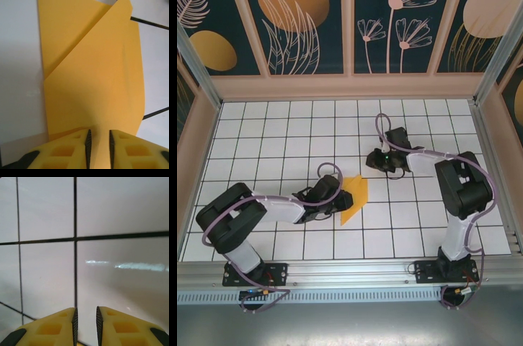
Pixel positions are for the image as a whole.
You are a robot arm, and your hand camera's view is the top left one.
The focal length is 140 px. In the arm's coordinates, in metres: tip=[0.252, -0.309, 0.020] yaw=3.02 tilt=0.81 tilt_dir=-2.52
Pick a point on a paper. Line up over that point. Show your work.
Paper: pixel (95, 81)
Where the gripper would land: (89, 131)
Offset right in the image ≈ 0.005 m
Offset up in the image ≈ 0.038 m
Image right, in the arm's axes = (cos(yaw), sin(yaw)) = (cos(3.02), sin(3.02)) = (-0.993, 0.121)
Image up, in the arm's axes = (-sin(yaw), cos(yaw)) = (-0.121, -0.993)
Move = offset right × image right + offset up × image up = 0.005 × (-0.993, 0.121) + 0.038 × (-0.121, -0.993) = (-0.010, -0.037) m
Goal = tip + move = (0.252, -0.309) + (-0.010, -0.037) = (0.242, -0.346) m
Distance to move = √((-0.010)² + (-0.037)²) = 0.038 m
Lined up before the move (within 0.02 m)? 0.038 ≥ 0.02, so no
